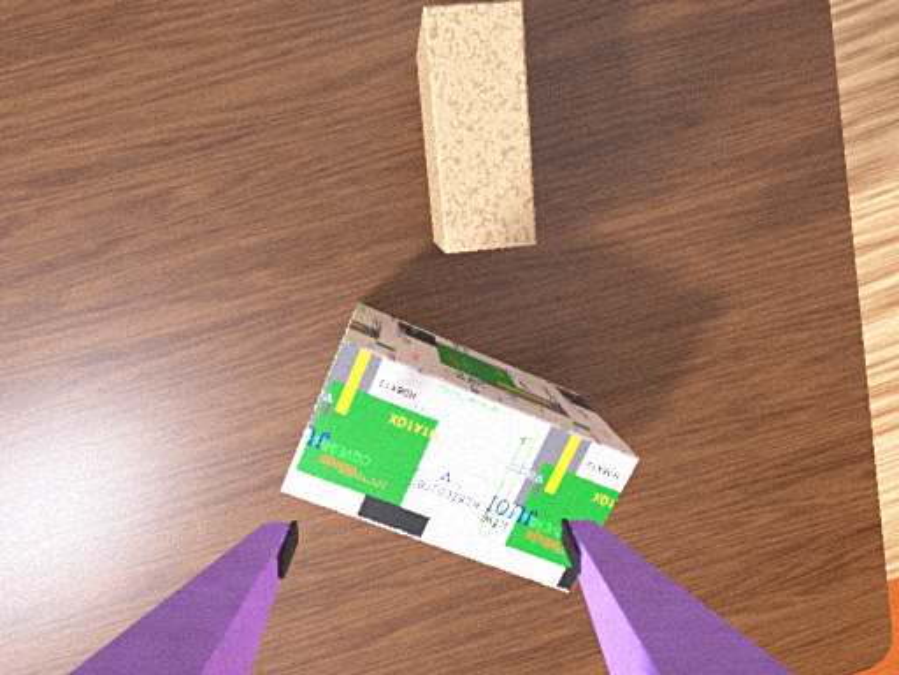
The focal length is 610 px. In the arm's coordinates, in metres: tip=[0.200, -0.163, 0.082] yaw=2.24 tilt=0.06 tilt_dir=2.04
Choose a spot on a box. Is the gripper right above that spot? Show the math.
Box: pixel (457, 449)
Where the gripper would land: (423, 463)
Offset right in the image: about 0.011 m
Offset up in the image: about 0.004 m
Image right, in the arm's axes = (cos(yaw), sin(yaw)) = (cos(2.24), sin(2.24)) = (-0.620, 0.784)
Image up, in the arm's axes = (-sin(yaw), cos(yaw)) = (-0.784, -0.620)
Move = offset right * image right + offset up * image up = 0.011 * (-0.620, 0.784) + 0.004 * (-0.784, -0.620) = (-0.010, 0.006) m
Target = tip + move = (0.200, -0.163) + (-0.010, 0.006) = (0.190, -0.157) m
Length of the move = sqrt((-0.010)^2 + 0.006^2) = 0.012 m
Lined up (within 0.02 m)? 0.012 < 0.02, so yes
